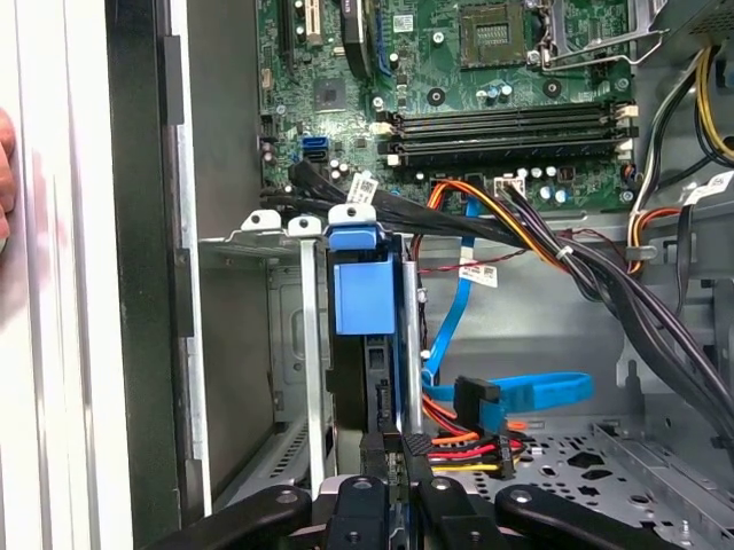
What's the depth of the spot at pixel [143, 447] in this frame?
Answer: 15.9 centimeters or so.
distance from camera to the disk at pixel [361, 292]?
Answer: The disk at pixel [361, 292] sits about 16.7 centimeters away.
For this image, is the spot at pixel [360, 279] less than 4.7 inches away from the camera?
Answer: No
